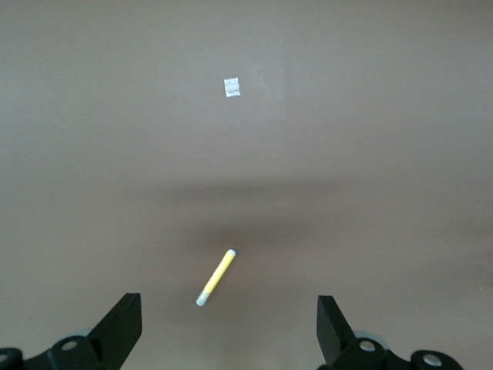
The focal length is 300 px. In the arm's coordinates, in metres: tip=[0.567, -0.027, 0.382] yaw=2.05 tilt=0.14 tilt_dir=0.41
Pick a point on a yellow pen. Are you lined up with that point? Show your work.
Yellow pen: at (216, 277)
Spot straight below the gripper: (245, 174)
Error right in the image ≈ -0.061 m
Error up in the image ≈ -0.197 m
Image right, in the arm's axes = (cos(yaw), sin(yaw)) = (cos(2.05), sin(2.05)) = (-0.461, 0.887)
Image up, in the arm's axes = (-sin(yaw), cos(yaw)) = (-0.887, -0.461)
Move = error right × image right + error up × image up = -0.061 × (-0.461, 0.887) + (-0.197) × (-0.887, -0.461) = (0.203, 0.037) m
Goal = tip + move = (0.567, -0.027) + (0.203, 0.037) = (0.770, 0.010) m
Length of the move = √(0.203² + 0.037²) = 0.206 m
Lined up (within 0.02 m)? 0.206 ≥ 0.02, so no
